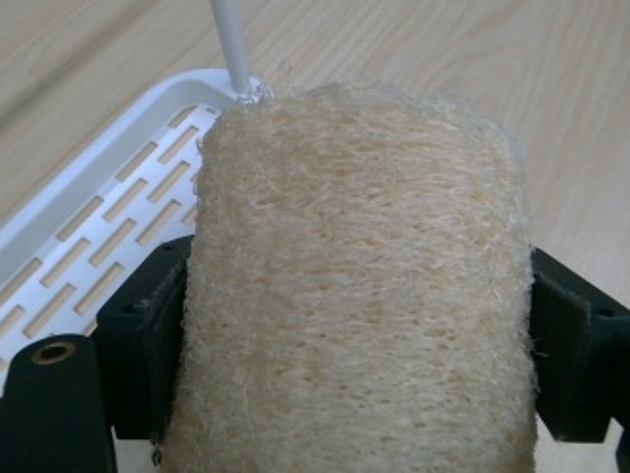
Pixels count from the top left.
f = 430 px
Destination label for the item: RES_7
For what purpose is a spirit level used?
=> A spirit level is used to determine whether a surface is horizontal or vertical.
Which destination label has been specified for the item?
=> The specified destination label is RES_7.
Straight-line distance, the slotted tray at <36, 286> to the loofah sponge at <361, 286>?
=> 14.5 cm.
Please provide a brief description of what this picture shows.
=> A beige, fibrous loofah-like sponge is positioned between the black jaws of a gripper, with a white slotted tray behind it on a light wood-grain surface.
The slotted tray at <36, 286> — depth?
=> 15.3 cm.
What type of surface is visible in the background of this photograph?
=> A light wood-grain surface
For this image, determine the depth of the surface at <323, 257>.
=> 5.9 cm.
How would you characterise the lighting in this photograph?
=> Soft and somewhat dim
